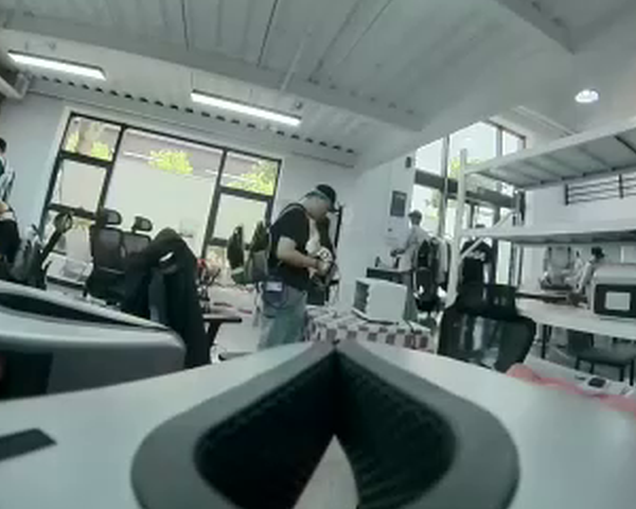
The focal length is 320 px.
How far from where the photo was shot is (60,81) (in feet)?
11.38

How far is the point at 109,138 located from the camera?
12.941ft

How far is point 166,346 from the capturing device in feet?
0.41

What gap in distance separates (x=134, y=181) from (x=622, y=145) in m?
5.08

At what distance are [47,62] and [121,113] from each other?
144.4 cm

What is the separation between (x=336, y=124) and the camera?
379.3cm

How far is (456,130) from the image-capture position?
2.78 m

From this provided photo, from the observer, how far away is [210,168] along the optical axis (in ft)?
14.32

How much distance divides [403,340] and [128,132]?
4.44 m

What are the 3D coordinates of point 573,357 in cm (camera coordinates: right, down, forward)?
(164.5, 75.3, 177.6)

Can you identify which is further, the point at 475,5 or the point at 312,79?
the point at 312,79

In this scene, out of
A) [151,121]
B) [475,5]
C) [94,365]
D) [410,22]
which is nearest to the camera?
[94,365]

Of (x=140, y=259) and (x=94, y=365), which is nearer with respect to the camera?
(x=94, y=365)

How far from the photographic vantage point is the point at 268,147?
4452mm

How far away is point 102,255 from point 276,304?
225.2 cm

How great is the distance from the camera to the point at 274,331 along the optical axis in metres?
2.16

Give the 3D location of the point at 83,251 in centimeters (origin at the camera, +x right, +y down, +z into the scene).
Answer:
(-303.0, 7.7, 369.3)

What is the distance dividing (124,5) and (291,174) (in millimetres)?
3022

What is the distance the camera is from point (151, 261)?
4.075ft

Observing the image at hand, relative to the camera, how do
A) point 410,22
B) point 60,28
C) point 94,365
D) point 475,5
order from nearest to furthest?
1. point 94,365
2. point 475,5
3. point 410,22
4. point 60,28

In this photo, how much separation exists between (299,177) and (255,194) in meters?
0.70

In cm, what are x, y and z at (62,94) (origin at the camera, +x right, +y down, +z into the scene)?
(-375.8, -210.9, 353.2)

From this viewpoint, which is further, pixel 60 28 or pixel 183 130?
pixel 183 130
